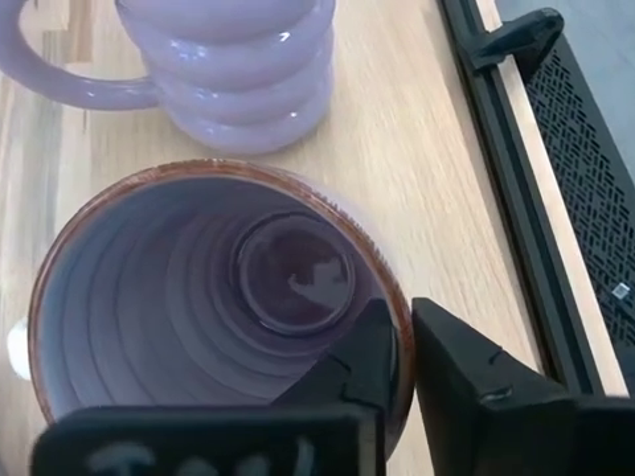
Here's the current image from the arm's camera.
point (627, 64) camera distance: 142.9cm.
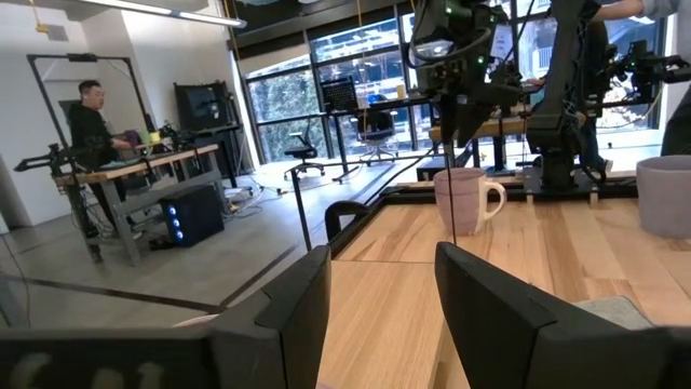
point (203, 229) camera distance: 288.2cm.
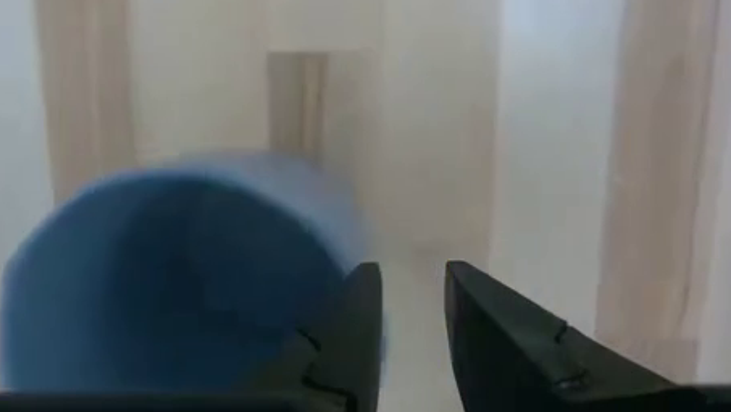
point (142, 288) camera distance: 17.5cm.
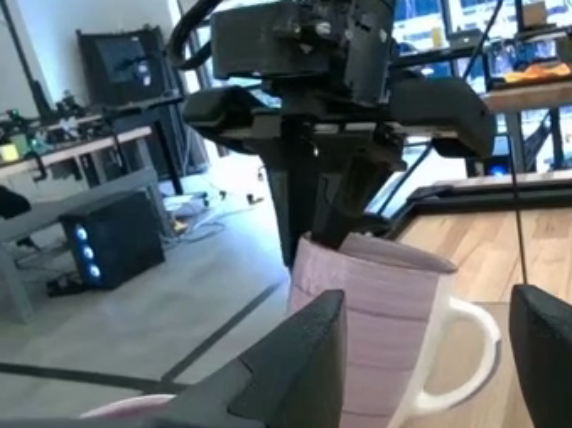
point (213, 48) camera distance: 29.2cm.
